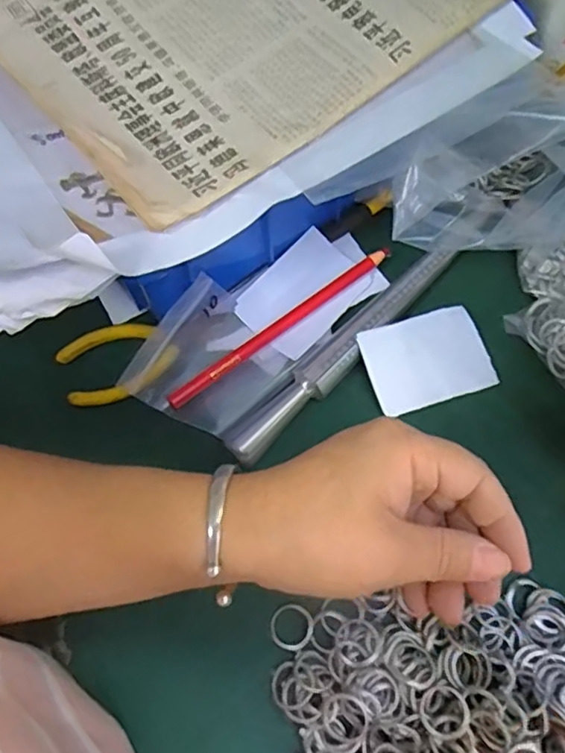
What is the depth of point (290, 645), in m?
0.30
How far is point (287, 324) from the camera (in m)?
0.36
